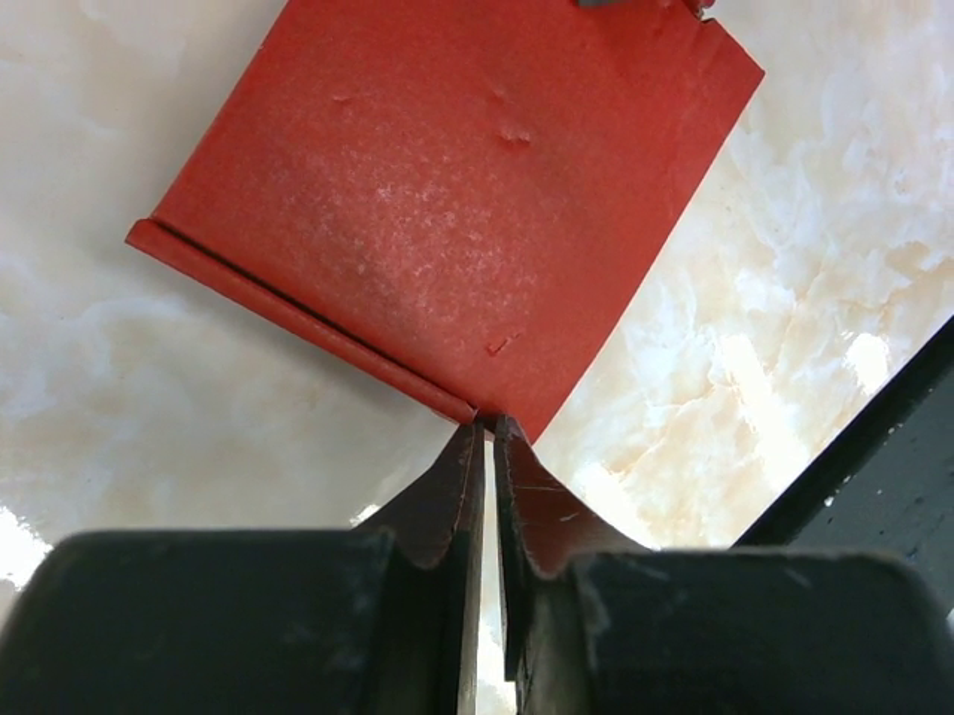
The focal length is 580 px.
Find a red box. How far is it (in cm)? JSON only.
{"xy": [441, 186], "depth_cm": 12.9}
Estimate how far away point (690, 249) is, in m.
0.193
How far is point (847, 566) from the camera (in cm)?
3.3
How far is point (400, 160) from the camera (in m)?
0.124
